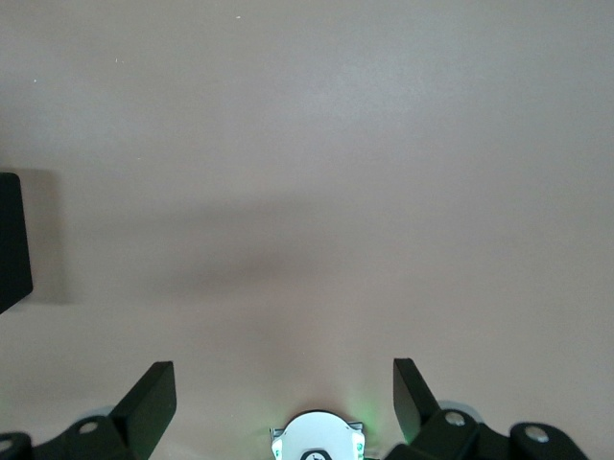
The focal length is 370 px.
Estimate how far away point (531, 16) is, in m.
0.561
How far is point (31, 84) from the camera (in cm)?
59.7
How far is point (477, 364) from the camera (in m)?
0.710
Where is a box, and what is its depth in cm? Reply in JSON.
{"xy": [12, 244], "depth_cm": 62.2}
